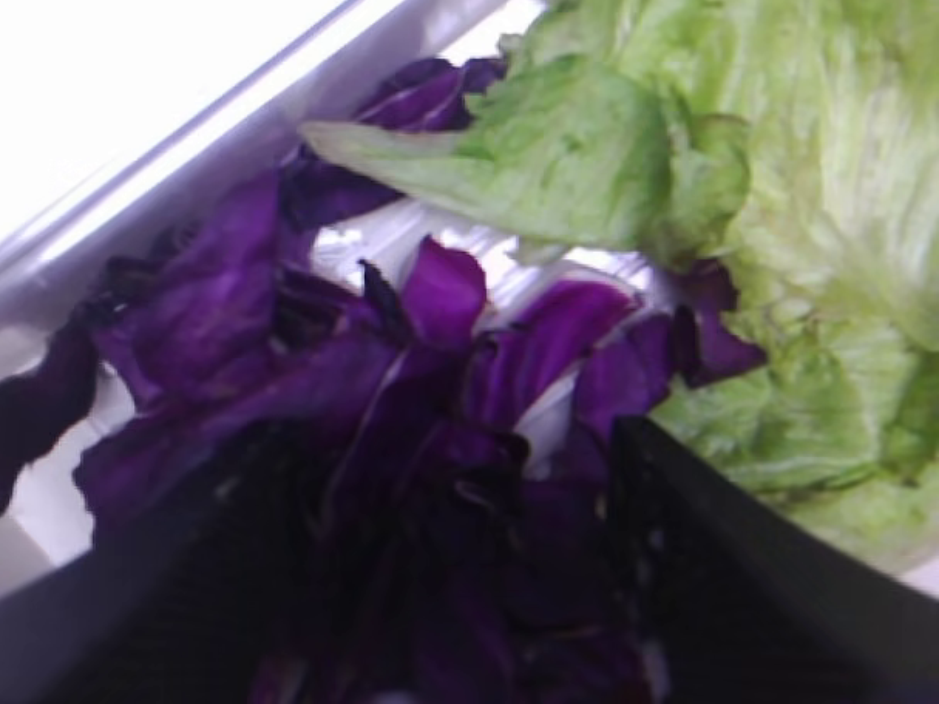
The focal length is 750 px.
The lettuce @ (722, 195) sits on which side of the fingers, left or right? Right
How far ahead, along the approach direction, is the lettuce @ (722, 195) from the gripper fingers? About 8 mm
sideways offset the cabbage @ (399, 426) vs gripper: Left 9 mm
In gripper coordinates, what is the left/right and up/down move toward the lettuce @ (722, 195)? Right 40 mm / up 43 mm
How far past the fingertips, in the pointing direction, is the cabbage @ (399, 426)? About 7 mm
